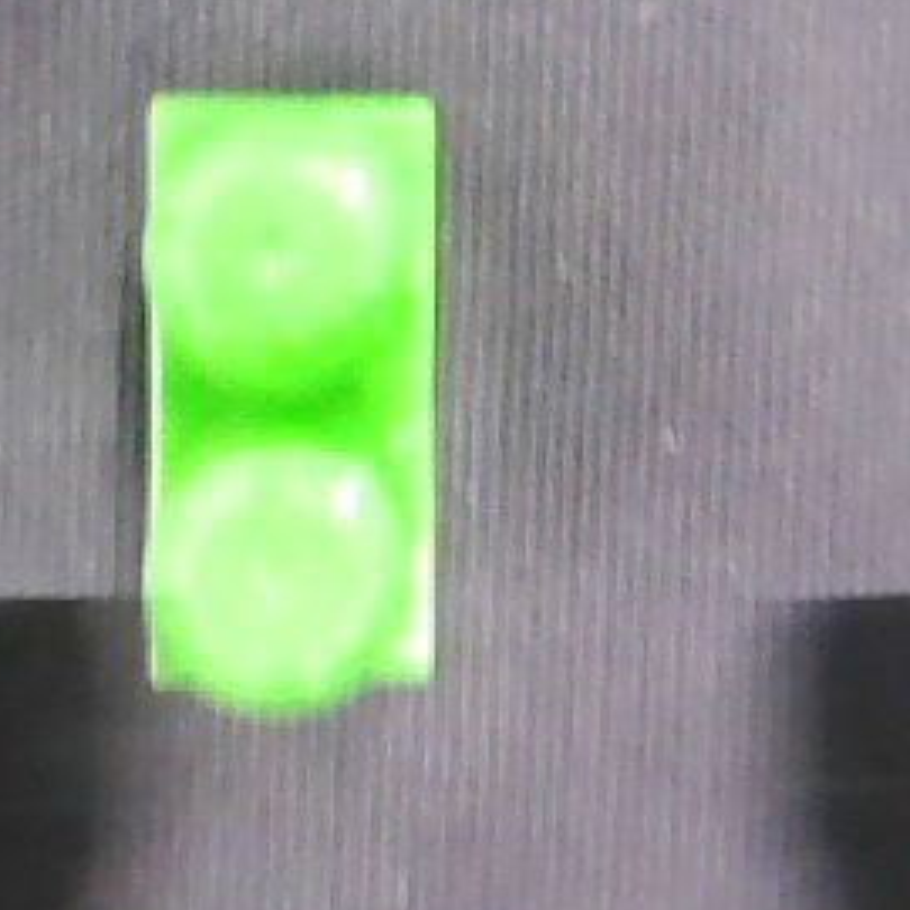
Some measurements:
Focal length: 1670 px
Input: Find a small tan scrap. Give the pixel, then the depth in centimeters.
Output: Not in the image
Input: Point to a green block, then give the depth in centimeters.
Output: [291, 402], 18.1 centimeters
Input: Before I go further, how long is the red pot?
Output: Not in this picture
